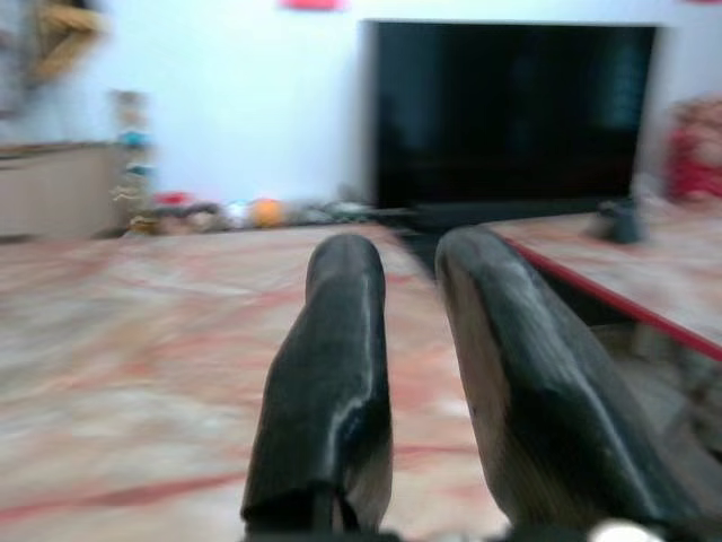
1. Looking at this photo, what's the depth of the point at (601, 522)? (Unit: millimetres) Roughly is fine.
61
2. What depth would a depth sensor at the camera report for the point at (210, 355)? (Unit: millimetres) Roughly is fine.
454
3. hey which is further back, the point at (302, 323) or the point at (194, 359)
point at (194, 359)
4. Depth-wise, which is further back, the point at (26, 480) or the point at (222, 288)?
point at (222, 288)
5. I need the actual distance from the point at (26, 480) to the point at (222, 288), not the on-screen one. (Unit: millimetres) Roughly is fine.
353
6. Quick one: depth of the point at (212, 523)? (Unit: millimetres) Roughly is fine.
264
